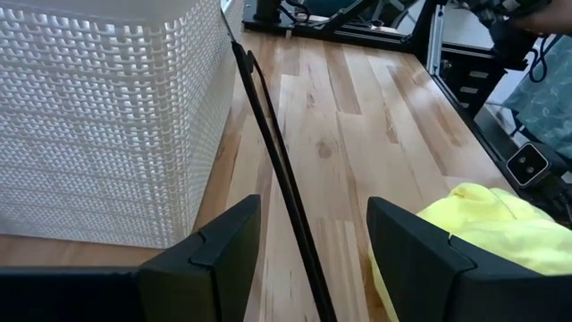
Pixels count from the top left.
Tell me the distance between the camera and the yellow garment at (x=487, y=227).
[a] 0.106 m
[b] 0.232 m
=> b
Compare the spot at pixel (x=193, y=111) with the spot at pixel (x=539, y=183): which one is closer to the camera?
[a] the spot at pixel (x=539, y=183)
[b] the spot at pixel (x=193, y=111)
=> b
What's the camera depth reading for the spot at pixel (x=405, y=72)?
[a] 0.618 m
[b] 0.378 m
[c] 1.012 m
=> a
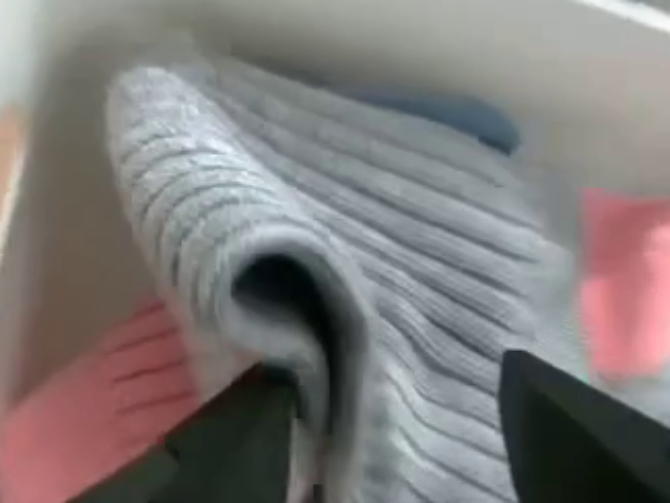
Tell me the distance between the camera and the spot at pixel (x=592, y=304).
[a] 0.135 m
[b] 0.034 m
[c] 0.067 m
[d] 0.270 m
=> a
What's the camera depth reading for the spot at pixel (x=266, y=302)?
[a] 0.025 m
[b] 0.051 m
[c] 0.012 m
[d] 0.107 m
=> d
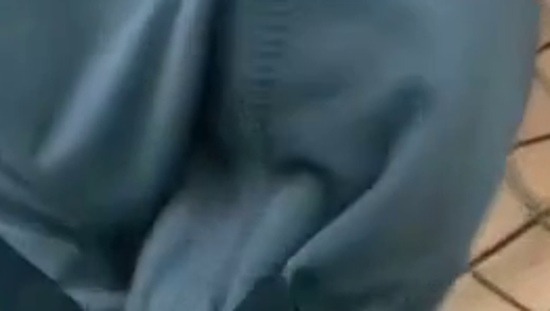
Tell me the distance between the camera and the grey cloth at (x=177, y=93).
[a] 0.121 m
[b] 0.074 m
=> a
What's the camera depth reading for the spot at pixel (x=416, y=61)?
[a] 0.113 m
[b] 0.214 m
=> a
